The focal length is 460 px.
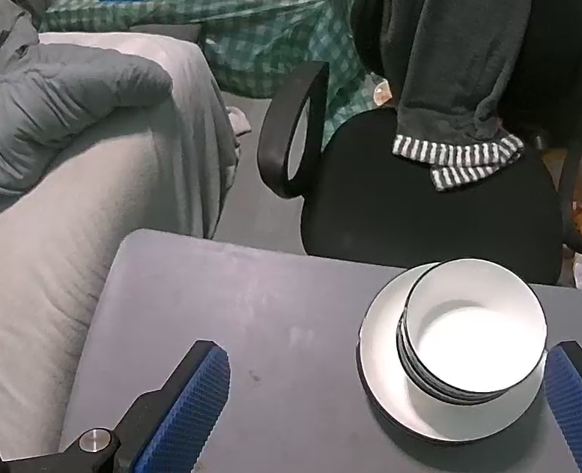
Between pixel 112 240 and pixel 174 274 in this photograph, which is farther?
pixel 112 240

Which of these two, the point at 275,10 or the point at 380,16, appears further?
the point at 275,10

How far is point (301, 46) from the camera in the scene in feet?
4.768

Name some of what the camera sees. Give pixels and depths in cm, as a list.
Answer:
- grey table (238, 465): 38.9 cm
- plate (388, 390): 36.7 cm

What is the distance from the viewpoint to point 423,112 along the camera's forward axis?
86.0 centimetres

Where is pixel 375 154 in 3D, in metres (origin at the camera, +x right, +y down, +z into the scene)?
(0.159, -0.156, 0.852)

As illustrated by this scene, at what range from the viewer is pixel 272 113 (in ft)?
2.332

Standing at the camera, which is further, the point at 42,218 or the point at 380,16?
the point at 42,218

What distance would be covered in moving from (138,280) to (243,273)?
121 millimetres

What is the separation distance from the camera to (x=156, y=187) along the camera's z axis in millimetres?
1017

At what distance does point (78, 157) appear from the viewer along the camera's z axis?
0.921 m

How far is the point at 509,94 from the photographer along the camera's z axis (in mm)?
801

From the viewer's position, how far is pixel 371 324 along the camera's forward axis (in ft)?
1.321

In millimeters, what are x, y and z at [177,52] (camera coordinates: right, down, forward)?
(-312, -470, 1109)

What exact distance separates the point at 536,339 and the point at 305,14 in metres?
1.332

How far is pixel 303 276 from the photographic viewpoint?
1.593ft

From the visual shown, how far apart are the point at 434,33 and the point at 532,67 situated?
0.652 feet

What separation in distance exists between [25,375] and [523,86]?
1075 mm
